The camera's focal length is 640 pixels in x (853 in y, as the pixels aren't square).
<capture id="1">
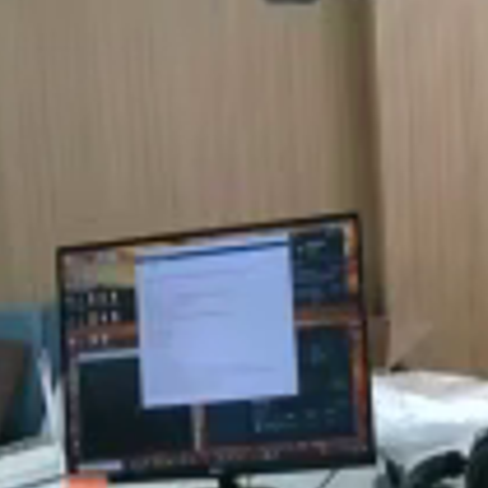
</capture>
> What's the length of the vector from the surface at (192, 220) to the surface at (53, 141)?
About 0.67 meters.
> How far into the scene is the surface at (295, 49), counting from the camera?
Roughly 2.80 meters.
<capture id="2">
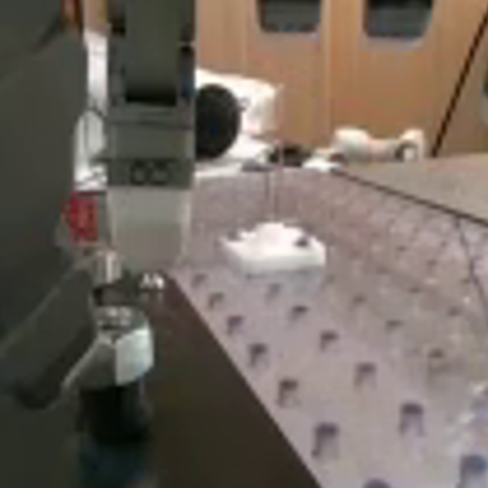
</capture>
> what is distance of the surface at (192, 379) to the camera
Roughly 0.17 meters.
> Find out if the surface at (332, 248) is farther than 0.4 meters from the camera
no
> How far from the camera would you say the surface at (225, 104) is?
It's about 1.10 meters away.
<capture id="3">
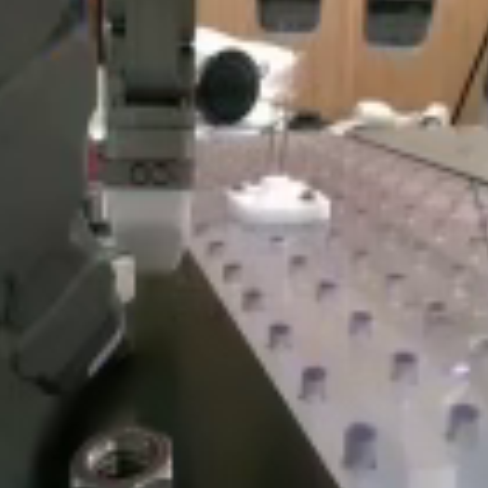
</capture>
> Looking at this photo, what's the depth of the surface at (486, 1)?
That's 3.11 meters.
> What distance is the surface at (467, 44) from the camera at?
Close to 3.11 meters.
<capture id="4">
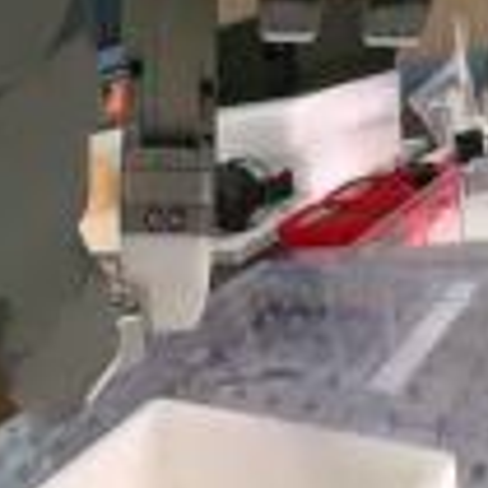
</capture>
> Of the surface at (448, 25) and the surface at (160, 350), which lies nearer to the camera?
The surface at (160, 350) is closest.
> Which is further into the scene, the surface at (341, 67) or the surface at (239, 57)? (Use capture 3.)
the surface at (341, 67)
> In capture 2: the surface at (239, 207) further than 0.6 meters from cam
no
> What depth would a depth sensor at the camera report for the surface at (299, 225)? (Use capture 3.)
Close to 0.27 meters.
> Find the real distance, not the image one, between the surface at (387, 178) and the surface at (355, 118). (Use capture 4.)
Somewhere around 0.32 meters.
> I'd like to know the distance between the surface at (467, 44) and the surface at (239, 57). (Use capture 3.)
roughly 2.36 meters
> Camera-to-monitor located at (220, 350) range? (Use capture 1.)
It's about 1.10 meters away.
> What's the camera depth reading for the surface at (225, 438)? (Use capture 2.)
0.14 meters or so.
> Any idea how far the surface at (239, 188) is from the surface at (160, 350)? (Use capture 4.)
Around 0.61 meters.
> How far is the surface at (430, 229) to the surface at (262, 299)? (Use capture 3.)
0.10 meters
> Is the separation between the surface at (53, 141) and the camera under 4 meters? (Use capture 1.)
yes
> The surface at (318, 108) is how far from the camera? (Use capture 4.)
The camera is 1.25 meters from the surface at (318, 108).
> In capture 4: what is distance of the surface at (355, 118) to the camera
Estimated at 1.34 meters.
